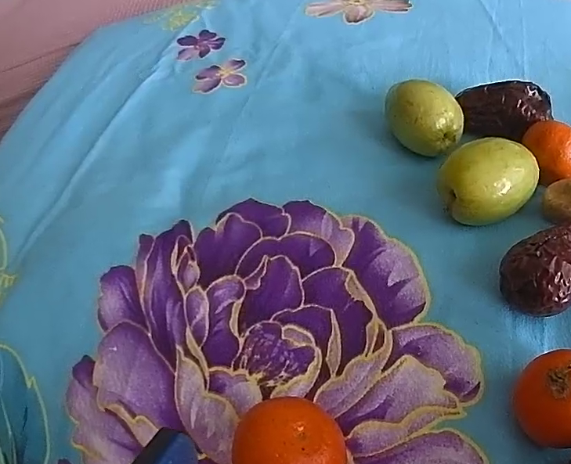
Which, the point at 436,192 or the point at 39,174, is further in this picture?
the point at 39,174

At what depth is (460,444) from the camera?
149mm

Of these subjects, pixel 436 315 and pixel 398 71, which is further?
pixel 398 71

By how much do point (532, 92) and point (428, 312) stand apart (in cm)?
13.5

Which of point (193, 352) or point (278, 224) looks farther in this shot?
point (278, 224)

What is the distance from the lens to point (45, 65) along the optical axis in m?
0.60

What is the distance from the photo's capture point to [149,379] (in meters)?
0.19

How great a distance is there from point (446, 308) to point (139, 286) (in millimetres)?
141

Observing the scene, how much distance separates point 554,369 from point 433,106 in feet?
0.49

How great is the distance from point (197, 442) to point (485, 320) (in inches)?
4.87

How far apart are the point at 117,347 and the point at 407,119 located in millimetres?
179

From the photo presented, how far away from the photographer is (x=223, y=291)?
21.1 centimetres

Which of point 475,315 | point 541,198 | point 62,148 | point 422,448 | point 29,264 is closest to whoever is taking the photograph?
point 422,448

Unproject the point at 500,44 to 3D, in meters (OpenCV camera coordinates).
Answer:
(0.147, -0.142, 0.306)

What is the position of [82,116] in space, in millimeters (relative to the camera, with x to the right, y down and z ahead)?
(-159, -91, 341)

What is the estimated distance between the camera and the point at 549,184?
208mm

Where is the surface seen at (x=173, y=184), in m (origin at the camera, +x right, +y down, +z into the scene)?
(-0.064, -0.028, 0.267)

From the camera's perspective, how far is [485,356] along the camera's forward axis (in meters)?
0.17

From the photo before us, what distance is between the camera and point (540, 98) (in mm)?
222

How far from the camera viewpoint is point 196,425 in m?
0.17

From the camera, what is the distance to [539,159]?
205 millimetres

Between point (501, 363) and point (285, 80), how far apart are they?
0.752 ft

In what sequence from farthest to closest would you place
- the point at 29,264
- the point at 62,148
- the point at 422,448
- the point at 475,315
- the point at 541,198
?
the point at 62,148, the point at 29,264, the point at 541,198, the point at 475,315, the point at 422,448
